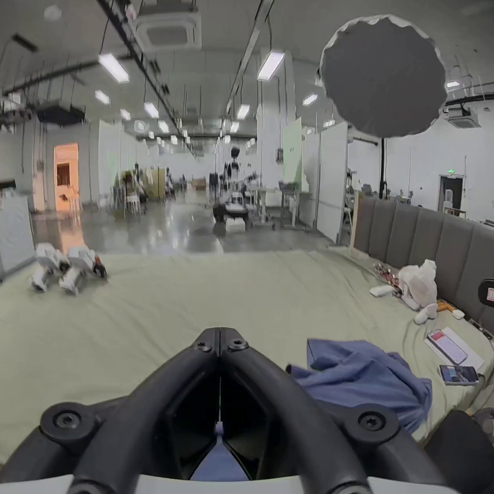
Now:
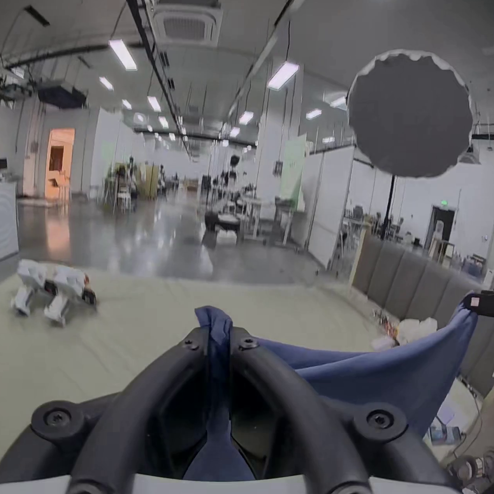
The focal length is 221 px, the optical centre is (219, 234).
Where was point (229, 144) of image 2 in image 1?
[231, 140]
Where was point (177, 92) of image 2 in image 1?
[172, 96]
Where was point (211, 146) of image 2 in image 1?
[215, 144]
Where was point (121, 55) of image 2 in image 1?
[112, 68]
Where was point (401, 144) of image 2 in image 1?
[379, 105]
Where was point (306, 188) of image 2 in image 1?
[308, 169]
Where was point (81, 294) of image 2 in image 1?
[92, 267]
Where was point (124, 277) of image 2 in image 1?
[133, 256]
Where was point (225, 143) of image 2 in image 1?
[227, 139]
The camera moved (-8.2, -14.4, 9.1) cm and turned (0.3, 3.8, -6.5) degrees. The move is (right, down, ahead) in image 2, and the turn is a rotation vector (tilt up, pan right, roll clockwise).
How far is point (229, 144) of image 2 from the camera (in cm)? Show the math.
Same point in image 1: (231, 140)
Lens distortion: too large to triangulate
Estimated depth ≈ 764.4 cm
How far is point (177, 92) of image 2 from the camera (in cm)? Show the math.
Same point in image 1: (172, 96)
Lens distortion: too large to triangulate
Estimated depth ≈ 733.9 cm
